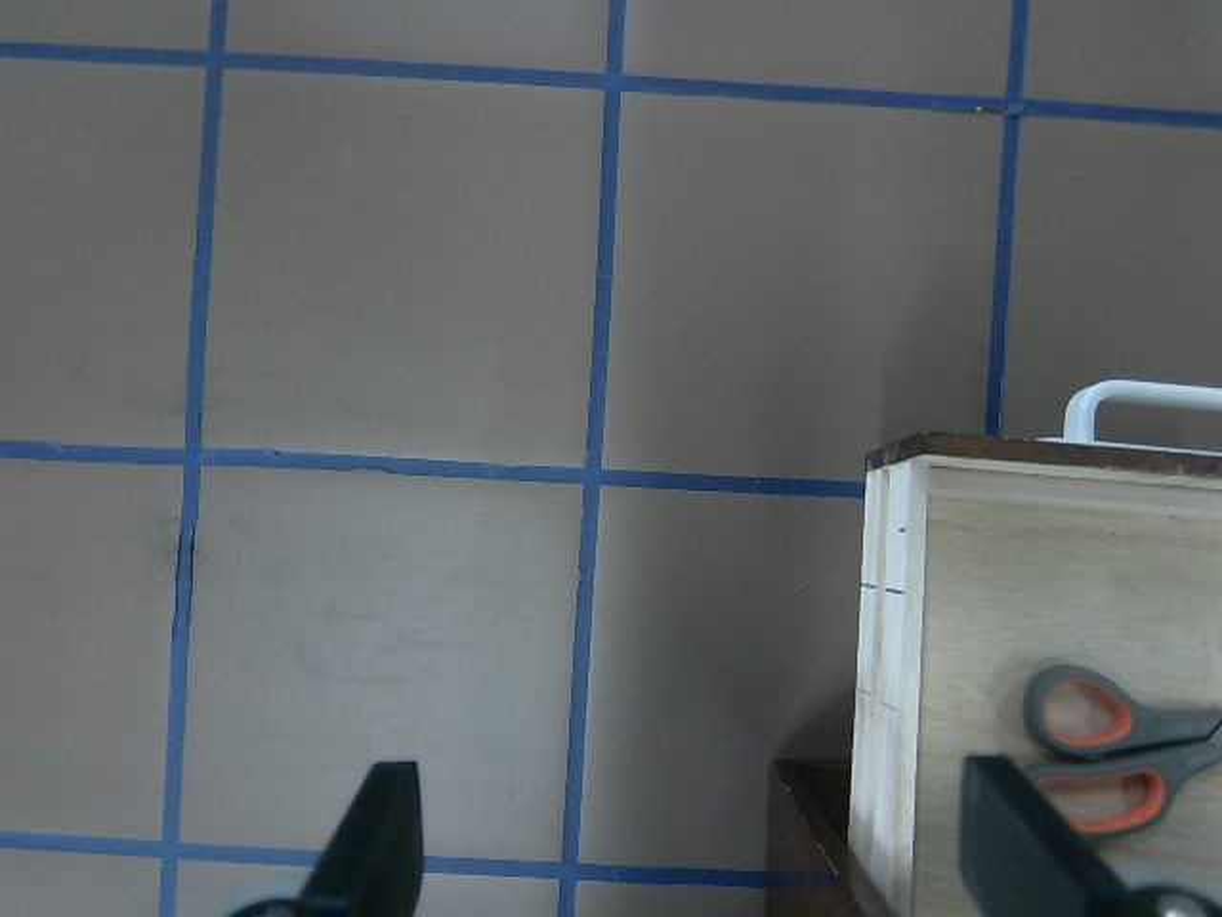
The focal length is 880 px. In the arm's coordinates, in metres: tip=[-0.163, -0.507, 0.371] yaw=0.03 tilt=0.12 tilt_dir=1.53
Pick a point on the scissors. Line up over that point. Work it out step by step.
Scissors: pixel (1131, 753)
Going straight down, the gripper lands at: (632, 562)
Error right in the picture ≈ 0.226 m
Error up in the picture ≈ -0.078 m
Picture right, in the arm's axes = (cos(yaw), sin(yaw)) = (cos(0.03), sin(0.03)) = (1.000, 0.030)
Picture up, in the arm's axes = (-sin(yaw), cos(yaw)) = (-0.030, 1.000)
Move = error right × picture right + error up × picture up = 0.226 × (1.000, 0.030) + (-0.078) × (-0.030, 1.000) = (0.228, -0.071) m
New position = tip + move = (-0.163, -0.507) + (0.228, -0.071) = (0.065, -0.578) m
Distance to move = √(0.228² + (-0.071)²) = 0.239 m
Lined up to begin with (within 0.02 m)? 0.239 ≥ 0.02, so no
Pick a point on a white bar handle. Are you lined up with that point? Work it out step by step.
White bar handle: pixel (1117, 390)
Going straight down, the gripper lands at: (632, 562)
Error right in the picture ≈ 0.214 m
Error up in the picture ≈ 0.090 m
Picture right, in the arm's axes = (cos(yaw), sin(yaw)) = (cos(0.03), sin(0.03)) = (1.000, 0.030)
Picture up, in the arm's axes = (-sin(yaw), cos(yaw)) = (-0.030, 1.000)
Move = error right × picture right + error up × picture up = 0.214 × (1.000, 0.030) + 0.090 × (-0.030, 1.000) = (0.211, 0.096) m
New position = tip + move = (-0.163, -0.507) + (0.211, 0.096) = (0.048, -0.411) m
Distance to move = √(0.211² + 0.096²) = 0.232 m
Lined up (within 0.02 m)? 0.232 ≥ 0.02, so no
